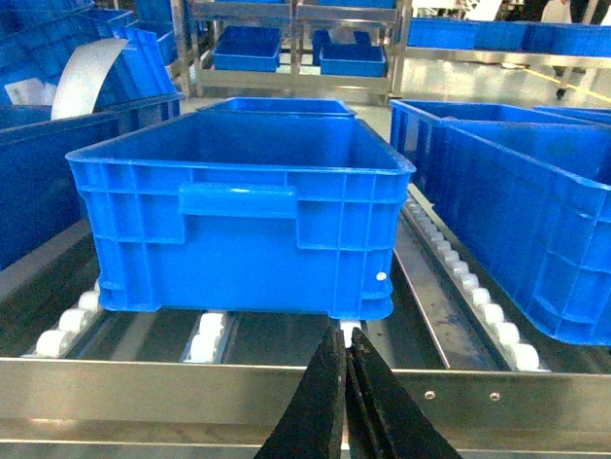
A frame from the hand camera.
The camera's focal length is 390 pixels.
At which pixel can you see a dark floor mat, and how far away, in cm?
No dark floor mat visible.
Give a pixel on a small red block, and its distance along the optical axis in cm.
Can't see any small red block.
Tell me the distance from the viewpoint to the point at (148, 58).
98.4 cm.
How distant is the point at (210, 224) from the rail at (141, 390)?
15.5 cm.
